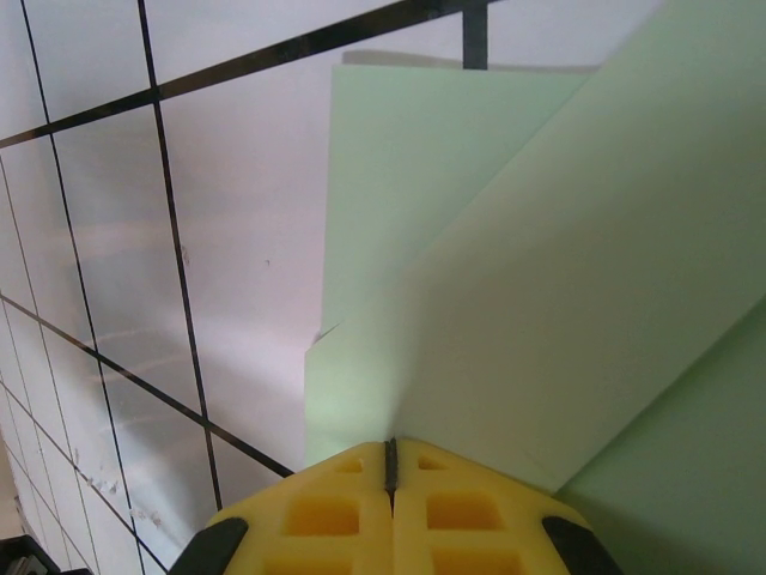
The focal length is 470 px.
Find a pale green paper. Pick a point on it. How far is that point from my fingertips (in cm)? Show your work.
Where the fingertips would meet: at (393, 467), depth ≈ 9.3 cm
Pale green paper: at (607, 256), depth ≈ 6.0 cm
Forward = object depth - fingertip depth = 6.0 - 9.3 = -3.3 cm
Right of the fingertips ≈ 2.7 cm
Down from the fingertips ≈ -3.9 cm
Straight-line distance = √(forward² + right² + down²) = √((-3.3)² + 2.7² + (-3.9)²) = 5.8 cm
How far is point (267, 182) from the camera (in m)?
0.103
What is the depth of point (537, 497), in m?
0.068
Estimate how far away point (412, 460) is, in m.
0.080
